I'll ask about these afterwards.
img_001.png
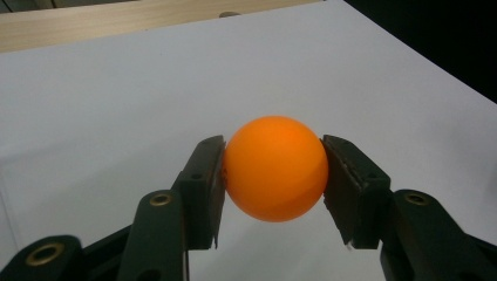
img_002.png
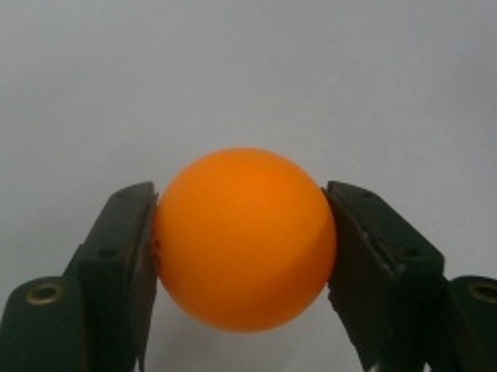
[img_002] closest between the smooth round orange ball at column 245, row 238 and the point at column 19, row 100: the smooth round orange ball at column 245, row 238
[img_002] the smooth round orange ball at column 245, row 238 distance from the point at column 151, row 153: 11.1 cm
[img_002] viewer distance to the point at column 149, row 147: 17.4 cm
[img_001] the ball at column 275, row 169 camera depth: 7.2 cm
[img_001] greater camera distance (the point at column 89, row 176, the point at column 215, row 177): the point at column 89, row 176
